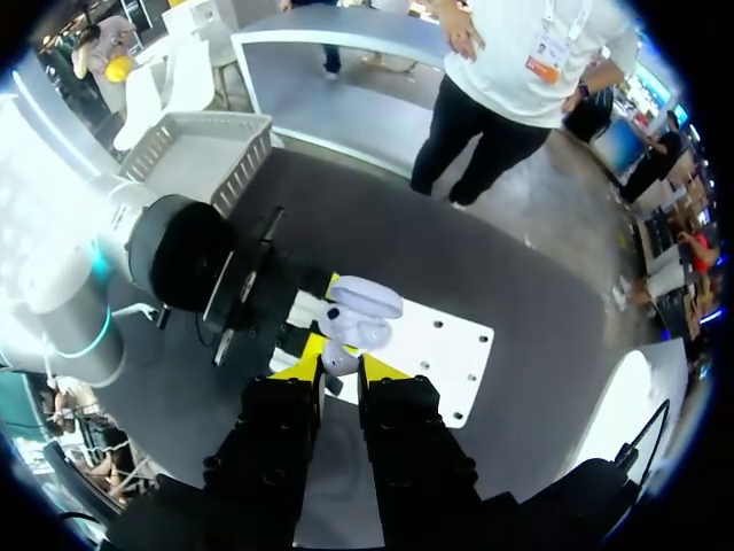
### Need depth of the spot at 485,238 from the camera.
358 mm.

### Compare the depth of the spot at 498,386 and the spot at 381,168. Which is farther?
The spot at 381,168.

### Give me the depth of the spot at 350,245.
350 mm.

